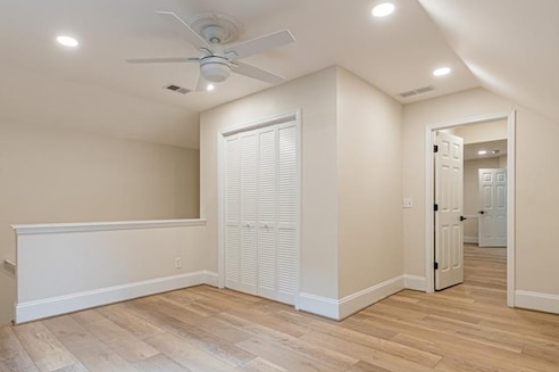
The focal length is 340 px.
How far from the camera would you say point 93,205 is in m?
4.93

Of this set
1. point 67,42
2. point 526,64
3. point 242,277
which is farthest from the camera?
point 242,277

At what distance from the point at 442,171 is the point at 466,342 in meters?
2.34

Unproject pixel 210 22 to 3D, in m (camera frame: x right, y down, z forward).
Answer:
(-0.51, -1.20, 2.47)

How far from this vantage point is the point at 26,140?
4.29 m

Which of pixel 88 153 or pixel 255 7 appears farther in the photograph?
pixel 88 153

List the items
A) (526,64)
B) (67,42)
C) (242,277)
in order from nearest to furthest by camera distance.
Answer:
1. (526,64)
2. (67,42)
3. (242,277)

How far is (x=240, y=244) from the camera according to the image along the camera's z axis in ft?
14.1

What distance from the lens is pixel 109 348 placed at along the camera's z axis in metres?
2.52

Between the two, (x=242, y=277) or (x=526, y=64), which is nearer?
(x=526, y=64)

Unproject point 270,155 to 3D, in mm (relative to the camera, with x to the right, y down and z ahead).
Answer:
(-109, -358, 3970)

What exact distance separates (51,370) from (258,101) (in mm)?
3207

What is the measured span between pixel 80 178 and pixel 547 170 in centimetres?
577

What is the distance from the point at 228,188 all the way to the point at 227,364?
2.48 meters

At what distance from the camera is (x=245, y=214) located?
4239mm

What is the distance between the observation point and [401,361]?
240cm

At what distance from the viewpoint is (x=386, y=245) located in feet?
13.6

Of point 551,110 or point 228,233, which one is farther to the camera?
point 228,233

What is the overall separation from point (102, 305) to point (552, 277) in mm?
4703

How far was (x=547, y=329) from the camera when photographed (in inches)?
121

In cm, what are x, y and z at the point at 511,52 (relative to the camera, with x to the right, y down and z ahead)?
(147, -85, 224)

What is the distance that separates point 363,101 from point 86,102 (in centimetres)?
340

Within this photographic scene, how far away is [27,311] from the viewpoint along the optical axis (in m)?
3.05
